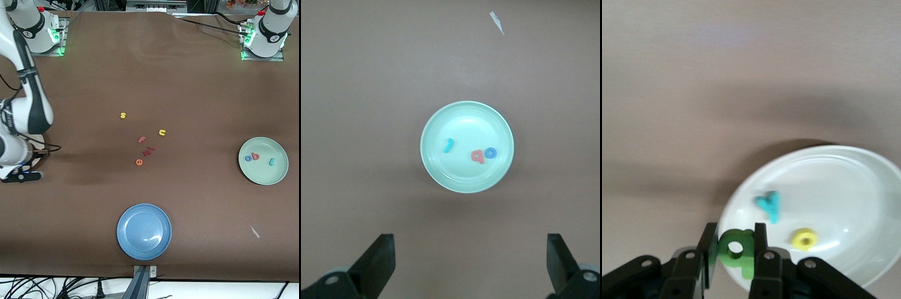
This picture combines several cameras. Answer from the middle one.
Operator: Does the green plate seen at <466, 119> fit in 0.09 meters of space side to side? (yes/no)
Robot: no
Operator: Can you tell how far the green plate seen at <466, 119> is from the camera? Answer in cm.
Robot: The depth is 56 centimeters.
